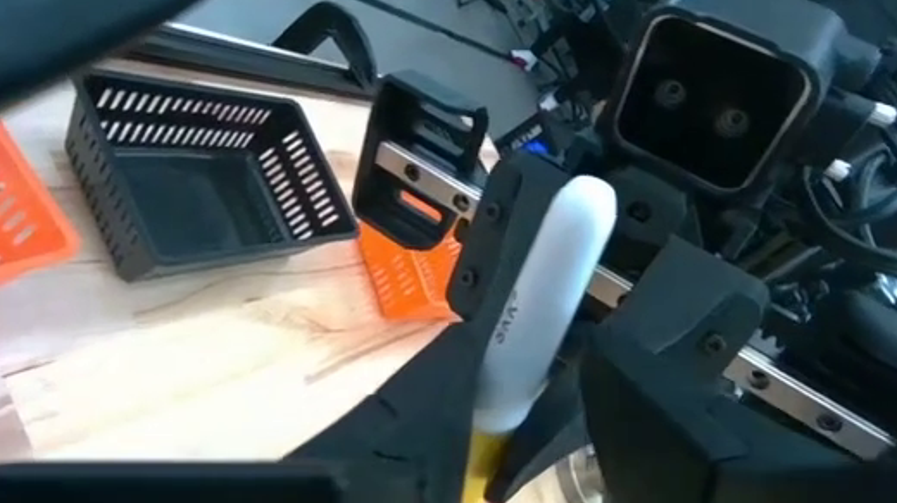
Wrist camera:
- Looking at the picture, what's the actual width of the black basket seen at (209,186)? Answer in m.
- about 0.149 m
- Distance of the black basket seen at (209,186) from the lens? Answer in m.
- about 0.374 m
